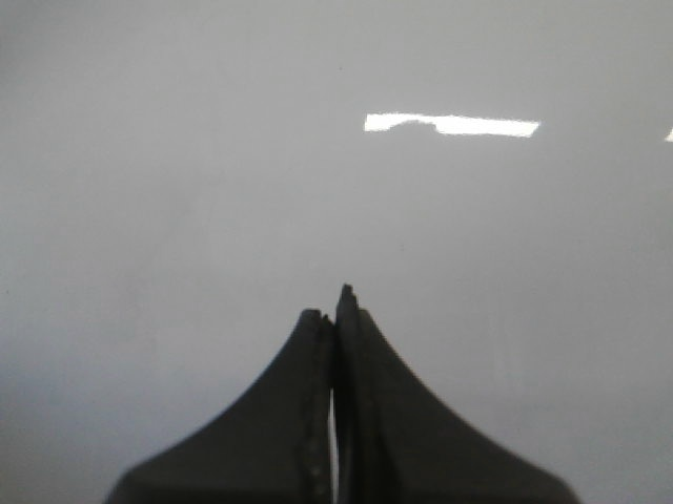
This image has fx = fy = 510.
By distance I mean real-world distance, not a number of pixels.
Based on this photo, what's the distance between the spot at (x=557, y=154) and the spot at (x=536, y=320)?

0.114 meters.

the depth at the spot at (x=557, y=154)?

0.346 meters.

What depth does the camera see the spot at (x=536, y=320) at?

0.360 meters.

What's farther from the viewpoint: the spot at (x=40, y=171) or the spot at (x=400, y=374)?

The spot at (x=40, y=171).

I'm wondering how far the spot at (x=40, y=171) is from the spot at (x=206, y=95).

0.120 meters.

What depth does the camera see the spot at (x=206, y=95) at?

0.337 meters.

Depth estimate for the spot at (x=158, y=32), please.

0.332 meters.

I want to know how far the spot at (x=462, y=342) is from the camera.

0.362 meters.

